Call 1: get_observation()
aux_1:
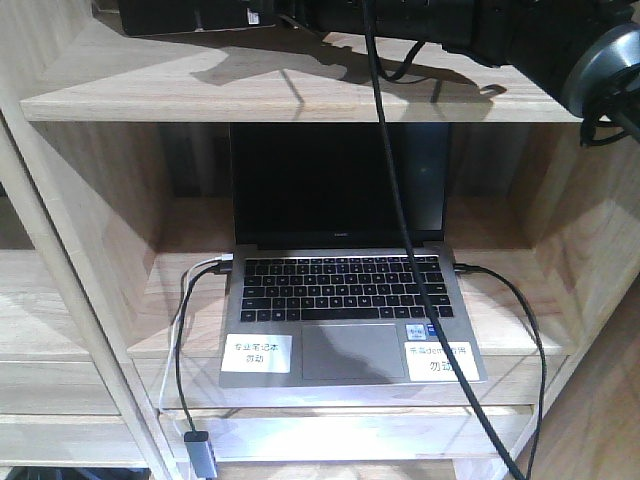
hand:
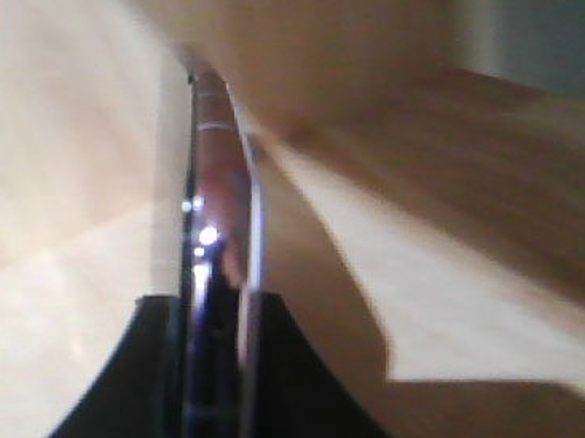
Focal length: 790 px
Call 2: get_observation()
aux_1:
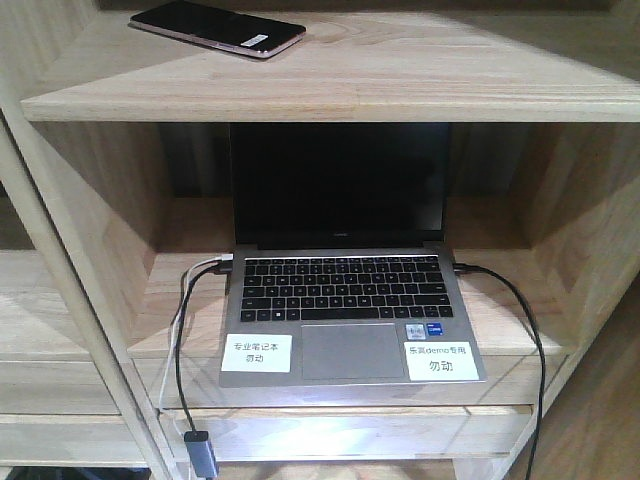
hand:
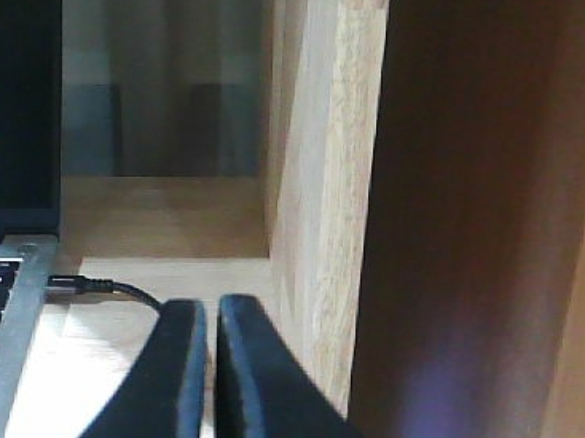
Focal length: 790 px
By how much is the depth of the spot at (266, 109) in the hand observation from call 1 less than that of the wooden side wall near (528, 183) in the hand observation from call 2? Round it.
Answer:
9 cm
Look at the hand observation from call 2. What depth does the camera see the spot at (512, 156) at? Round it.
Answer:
roughly 42 cm
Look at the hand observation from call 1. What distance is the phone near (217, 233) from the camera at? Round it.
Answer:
roughly 9 cm
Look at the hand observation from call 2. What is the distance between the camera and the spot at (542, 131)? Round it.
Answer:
roughly 39 cm
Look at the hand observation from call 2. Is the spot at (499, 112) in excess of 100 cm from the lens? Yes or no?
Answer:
no
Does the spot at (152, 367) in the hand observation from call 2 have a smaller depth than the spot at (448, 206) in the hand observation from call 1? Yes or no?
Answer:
yes
